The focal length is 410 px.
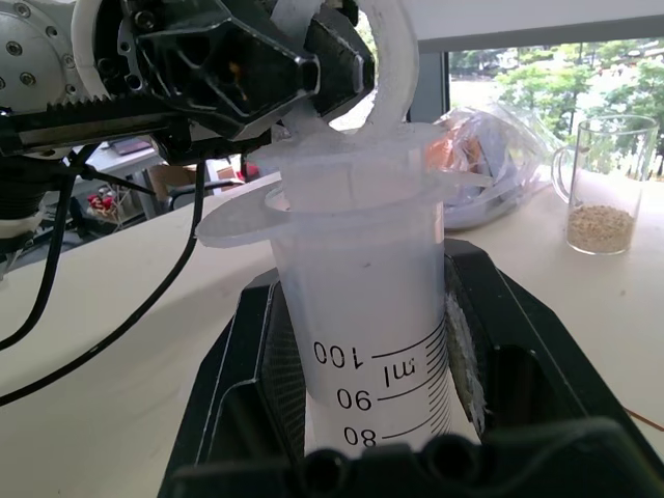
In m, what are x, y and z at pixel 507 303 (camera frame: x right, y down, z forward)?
(0.030, 0.009, 0.067)

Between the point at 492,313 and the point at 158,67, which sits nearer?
the point at 492,313

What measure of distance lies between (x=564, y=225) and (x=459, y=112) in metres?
0.192

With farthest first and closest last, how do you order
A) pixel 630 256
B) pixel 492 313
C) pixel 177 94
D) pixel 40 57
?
1. pixel 630 256
2. pixel 40 57
3. pixel 177 94
4. pixel 492 313

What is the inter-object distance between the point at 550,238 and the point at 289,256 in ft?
1.313

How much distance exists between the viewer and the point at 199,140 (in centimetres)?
14.5

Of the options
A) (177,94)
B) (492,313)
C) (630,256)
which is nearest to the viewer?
(492,313)

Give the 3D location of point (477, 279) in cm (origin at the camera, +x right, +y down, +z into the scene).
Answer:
(2.7, 0.6, 7.3)

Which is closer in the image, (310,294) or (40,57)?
(310,294)

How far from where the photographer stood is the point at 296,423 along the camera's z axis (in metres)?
0.075

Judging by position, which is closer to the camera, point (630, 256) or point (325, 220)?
point (325, 220)

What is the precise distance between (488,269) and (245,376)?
0.047 metres

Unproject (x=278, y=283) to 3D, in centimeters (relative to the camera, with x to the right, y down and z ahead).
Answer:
(-1.0, 0.7, 8.6)

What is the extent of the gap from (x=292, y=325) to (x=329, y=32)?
2.29 inches

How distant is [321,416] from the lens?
0.087 metres

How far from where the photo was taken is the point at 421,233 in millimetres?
72

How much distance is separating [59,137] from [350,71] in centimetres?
9.5

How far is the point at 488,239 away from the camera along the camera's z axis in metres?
0.414

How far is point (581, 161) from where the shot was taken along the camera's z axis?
36.8 centimetres

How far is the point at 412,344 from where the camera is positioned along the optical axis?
7.6cm

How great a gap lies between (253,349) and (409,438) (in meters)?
0.039

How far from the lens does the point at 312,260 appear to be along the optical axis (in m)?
0.072

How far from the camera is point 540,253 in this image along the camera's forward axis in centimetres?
38.3
